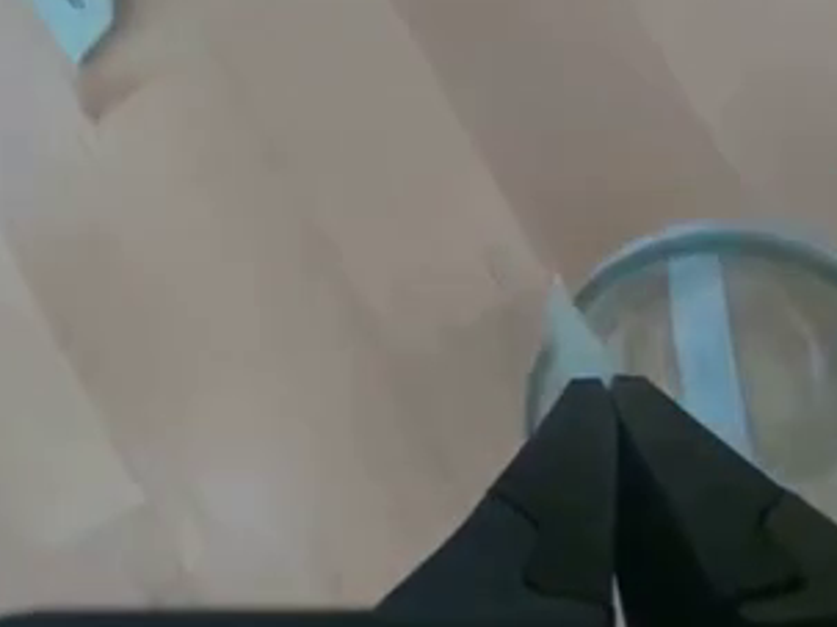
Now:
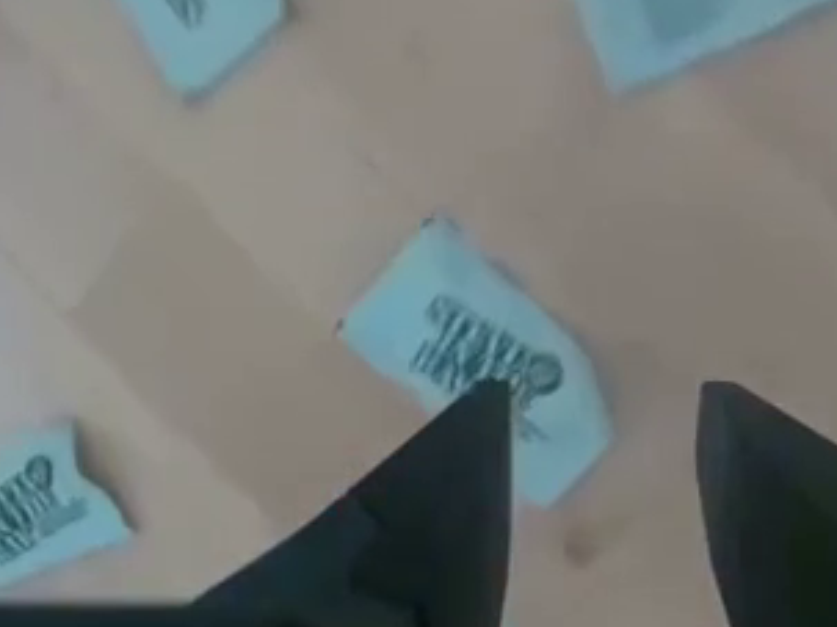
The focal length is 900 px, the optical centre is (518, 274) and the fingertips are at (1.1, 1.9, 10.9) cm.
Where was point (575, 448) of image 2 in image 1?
[94, 18]
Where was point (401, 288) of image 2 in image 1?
out of view
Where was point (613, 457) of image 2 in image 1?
[120, 36]
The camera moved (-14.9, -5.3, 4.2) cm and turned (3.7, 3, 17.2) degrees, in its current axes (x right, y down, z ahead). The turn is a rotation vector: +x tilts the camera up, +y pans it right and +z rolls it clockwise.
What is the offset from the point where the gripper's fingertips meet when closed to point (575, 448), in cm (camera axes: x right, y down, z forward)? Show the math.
Same point in image 1: (94, 18)
Lens distortion: small
With the camera's turn undone = (94, 18) rotated by (-3.7, -3, -17.2) degrees = (-9, 218)
Parallax in x = -9 - 575 = -584 px
Pixels from centre = -9 - 518 = -527 px
Depth = (focal length * move right - pixels from centre * move ahead) / parallax = (900 * (-14.9) - (-527) * 4.2) / (-584) = (-13410 - (-2213.4)) / (-584) = -11196.6 / (-584) = 19.2 cm
Right of the camera = (x - centre x) * depth / focal length = (575 - 518) * 19.2 / 900 = 1.2 cm
Down from the camera = (y - centre y) * depth / focal length = (448 - 274) * 19.2 / 900 = 3.7 cm
From the fingertips = (right, down, depth) - fingertips = (1.2, 3.7, 19.2) - (1.1, 1.9, 10.9) = (0.1, 1.8, 8.3) cm
Is that point where the fingertips would close? no
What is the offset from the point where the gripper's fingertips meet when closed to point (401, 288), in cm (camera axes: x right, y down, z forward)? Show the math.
Same point in image 1: out of view, so can't triangulate
Depth ≈ 19.5 cm
Right of the camera = (x - centre x) * depth / focal length = (401 - 518) * 19.5 / 900 = -2.5 cm
Down from the camera = (y - centre y) * depth / focal length = (288 - 274) * 19.5 / 900 = 0.3 cm
From the fingertips = (right, down, depth) - fingertips = (-2.5, 0.3, 19.5) - (1.1, 1.9, 10.9) = (-3.6, -1.6, 8.6) cm
Is that point where the fingertips would close? no
